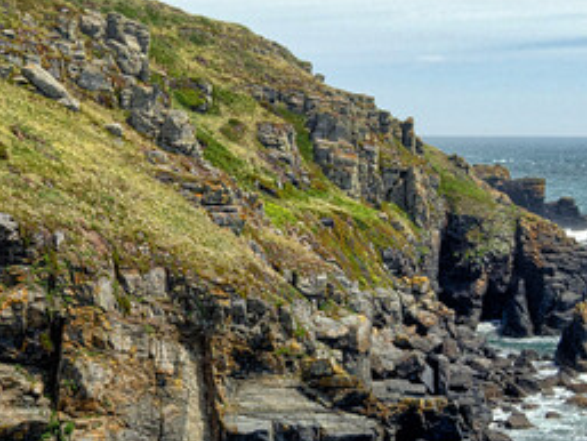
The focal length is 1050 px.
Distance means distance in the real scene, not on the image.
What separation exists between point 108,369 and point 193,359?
4319 millimetres

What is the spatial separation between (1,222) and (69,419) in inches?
384

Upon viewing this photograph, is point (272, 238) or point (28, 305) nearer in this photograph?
point (28, 305)

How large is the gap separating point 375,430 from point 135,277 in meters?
13.7

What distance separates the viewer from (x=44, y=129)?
61.2m

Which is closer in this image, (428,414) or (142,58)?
(428,414)

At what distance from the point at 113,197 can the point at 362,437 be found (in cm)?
1826

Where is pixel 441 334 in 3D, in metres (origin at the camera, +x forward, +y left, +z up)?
(76.88, -10.74, -8.29)

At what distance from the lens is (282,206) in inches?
2950

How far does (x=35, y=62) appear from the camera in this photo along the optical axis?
7093 centimetres

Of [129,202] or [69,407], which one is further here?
[129,202]

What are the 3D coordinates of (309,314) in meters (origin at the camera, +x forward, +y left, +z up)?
(57.09, -0.84, -5.09)

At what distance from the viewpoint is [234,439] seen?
4786 cm

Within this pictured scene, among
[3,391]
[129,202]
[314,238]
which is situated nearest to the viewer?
[3,391]

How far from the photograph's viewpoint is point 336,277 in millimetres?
65075

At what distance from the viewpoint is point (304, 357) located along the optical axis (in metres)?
52.0

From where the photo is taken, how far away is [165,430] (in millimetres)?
47526

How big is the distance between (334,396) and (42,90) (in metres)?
30.3

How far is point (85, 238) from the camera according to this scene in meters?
51.1

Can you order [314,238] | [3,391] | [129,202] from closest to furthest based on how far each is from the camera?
[3,391]
[129,202]
[314,238]

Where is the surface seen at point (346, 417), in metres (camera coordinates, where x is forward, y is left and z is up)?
(50.35, -2.48, -9.38)

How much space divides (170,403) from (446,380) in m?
21.0

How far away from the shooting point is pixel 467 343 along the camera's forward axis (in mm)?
80792
